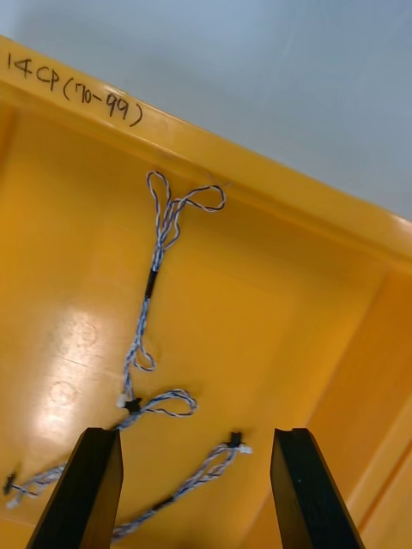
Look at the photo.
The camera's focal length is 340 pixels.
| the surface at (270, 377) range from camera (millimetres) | 253 |
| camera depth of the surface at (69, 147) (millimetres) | 212 |
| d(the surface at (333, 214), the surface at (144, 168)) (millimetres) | 119 |
